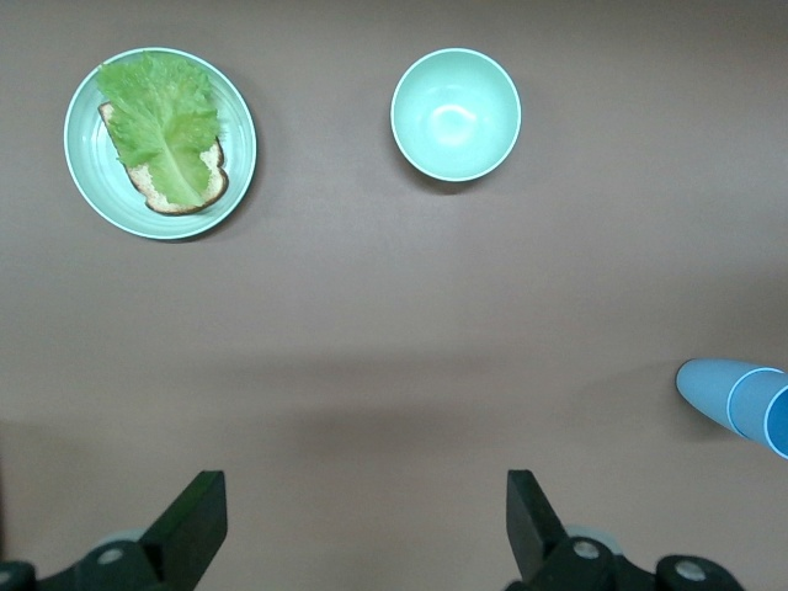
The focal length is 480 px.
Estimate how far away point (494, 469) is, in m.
0.580
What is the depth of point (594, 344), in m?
0.571
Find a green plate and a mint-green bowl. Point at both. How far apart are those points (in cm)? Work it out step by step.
Green plate: pixel (102, 181), depth ~ 51.1 cm
Mint-green bowl: pixel (456, 104), depth ~ 52.3 cm
Difference in the image plane ~ 39.3 cm
Depth difference = 52.3 - 51.1 = 1.2 cm
Total distance = sqrt(difference in the image plane**2 + depth difference**2) = sqrt(39.3**2 + 1.2**2) = 39.3 cm
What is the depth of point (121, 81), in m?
0.482
